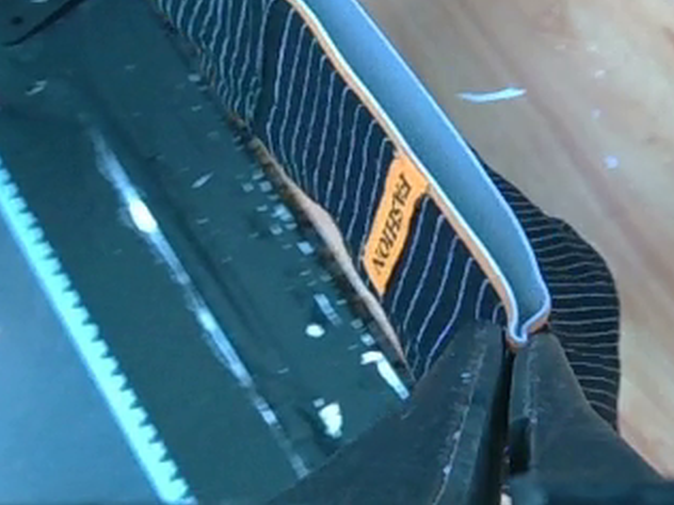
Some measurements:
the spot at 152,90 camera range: 53.5 cm
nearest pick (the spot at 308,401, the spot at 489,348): the spot at 489,348
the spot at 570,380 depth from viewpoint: 11.5 cm
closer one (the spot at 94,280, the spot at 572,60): the spot at 572,60
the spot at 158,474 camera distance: 48.4 cm
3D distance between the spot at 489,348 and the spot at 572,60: 34.8 cm
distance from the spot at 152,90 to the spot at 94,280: 10.7 cm
